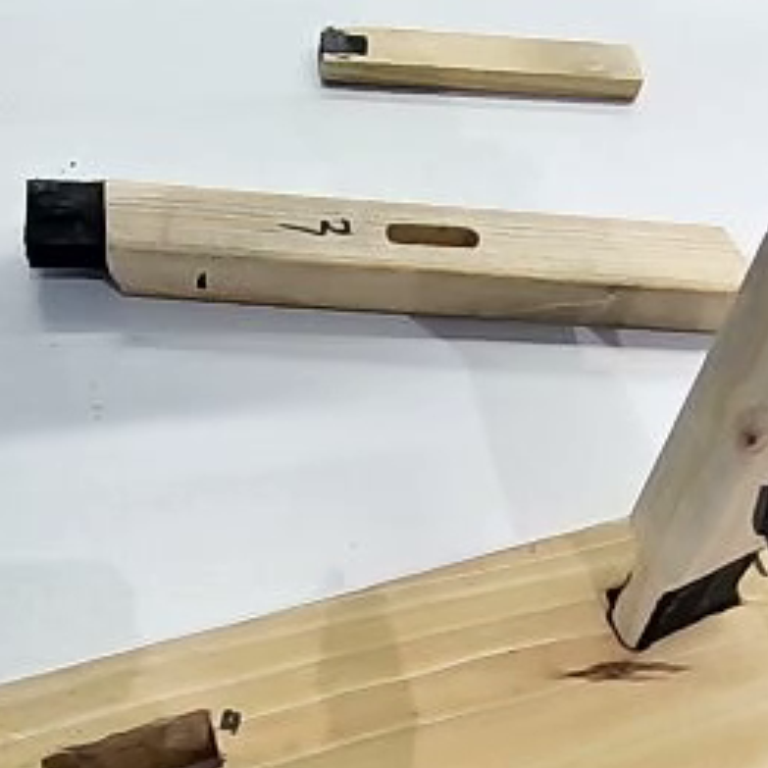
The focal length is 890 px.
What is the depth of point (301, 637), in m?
0.212
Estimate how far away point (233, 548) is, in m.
0.254
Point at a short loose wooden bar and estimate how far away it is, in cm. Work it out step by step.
Pixel: (481, 63)
Edges: (318, 56), (641, 73)
Size in the image = sqrt((641 - 318)^2 + (73 - 56)^2) = 323 px
Real size: about 13.5 cm
Depth = focal length * real size / size in the image = 890 * 13.5 / 323 = 37.2 cm
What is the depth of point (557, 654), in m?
0.215
